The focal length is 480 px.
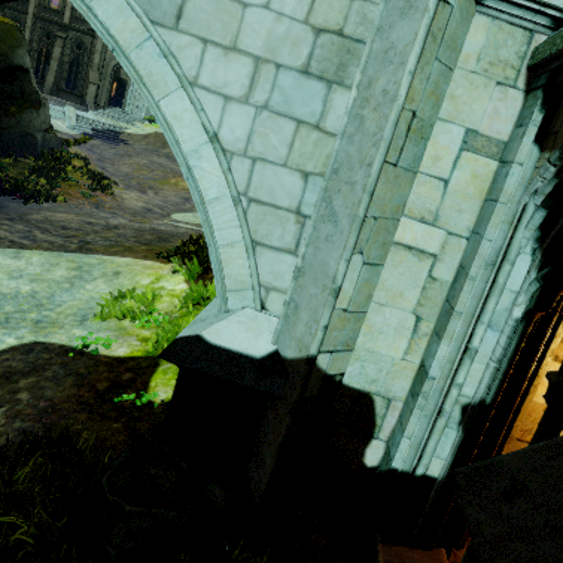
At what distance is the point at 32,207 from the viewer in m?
14.2

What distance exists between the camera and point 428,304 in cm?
455

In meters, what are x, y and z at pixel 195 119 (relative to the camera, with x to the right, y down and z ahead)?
(-0.81, -1.58, 4.69)

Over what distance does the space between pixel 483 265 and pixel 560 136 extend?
1.18 metres

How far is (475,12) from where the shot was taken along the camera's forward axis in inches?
153

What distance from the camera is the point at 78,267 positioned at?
33.1ft

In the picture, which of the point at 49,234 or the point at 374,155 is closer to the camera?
the point at 374,155

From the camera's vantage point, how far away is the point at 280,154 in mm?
4662

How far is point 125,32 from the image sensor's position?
458cm

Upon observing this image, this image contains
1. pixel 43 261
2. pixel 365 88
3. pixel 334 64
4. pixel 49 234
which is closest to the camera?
pixel 365 88

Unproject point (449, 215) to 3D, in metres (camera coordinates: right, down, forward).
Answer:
(1.58, -0.62, 4.32)

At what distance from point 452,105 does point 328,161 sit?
1249 millimetres

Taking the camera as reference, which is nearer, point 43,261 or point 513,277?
point 513,277

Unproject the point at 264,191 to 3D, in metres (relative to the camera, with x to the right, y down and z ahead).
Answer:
(-0.15, -0.91, 4.78)

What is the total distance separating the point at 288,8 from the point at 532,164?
8.57ft

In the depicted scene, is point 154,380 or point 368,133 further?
point 154,380

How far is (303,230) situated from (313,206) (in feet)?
0.87

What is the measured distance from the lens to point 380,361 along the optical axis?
476 centimetres

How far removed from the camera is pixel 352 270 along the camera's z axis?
428cm

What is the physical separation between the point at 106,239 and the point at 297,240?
9.03 meters

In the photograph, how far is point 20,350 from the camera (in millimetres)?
7159

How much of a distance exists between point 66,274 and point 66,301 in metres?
1.08

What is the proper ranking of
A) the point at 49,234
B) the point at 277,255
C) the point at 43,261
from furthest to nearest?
the point at 49,234
the point at 43,261
the point at 277,255
